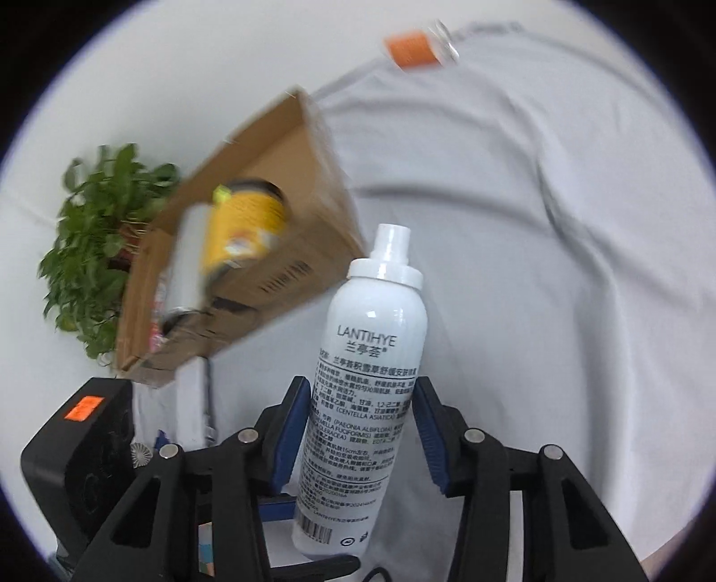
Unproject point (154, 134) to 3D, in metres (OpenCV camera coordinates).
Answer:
(-0.438, -0.363, 0.377)

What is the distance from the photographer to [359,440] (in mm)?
99

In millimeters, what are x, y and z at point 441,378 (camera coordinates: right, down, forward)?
(53, 48, 170)

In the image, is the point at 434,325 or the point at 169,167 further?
the point at 169,167

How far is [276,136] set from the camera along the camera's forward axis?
0.370m

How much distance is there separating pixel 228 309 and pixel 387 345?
0.180 metres

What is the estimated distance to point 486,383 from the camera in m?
0.155

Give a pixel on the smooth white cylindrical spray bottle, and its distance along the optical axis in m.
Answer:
[371, 358], 0.099 m

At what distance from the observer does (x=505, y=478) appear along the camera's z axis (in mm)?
55

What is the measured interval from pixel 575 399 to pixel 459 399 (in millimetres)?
78

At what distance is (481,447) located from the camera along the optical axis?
0.071 meters

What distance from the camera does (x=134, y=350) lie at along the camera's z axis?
318 millimetres

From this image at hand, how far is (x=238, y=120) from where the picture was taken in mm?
440

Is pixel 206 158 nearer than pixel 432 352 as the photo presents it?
No

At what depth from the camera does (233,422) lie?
0.242 meters

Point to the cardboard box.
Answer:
(286, 250)

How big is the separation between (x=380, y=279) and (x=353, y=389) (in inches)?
1.69

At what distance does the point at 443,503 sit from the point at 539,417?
0.267 ft

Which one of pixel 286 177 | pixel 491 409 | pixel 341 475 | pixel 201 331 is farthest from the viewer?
pixel 286 177
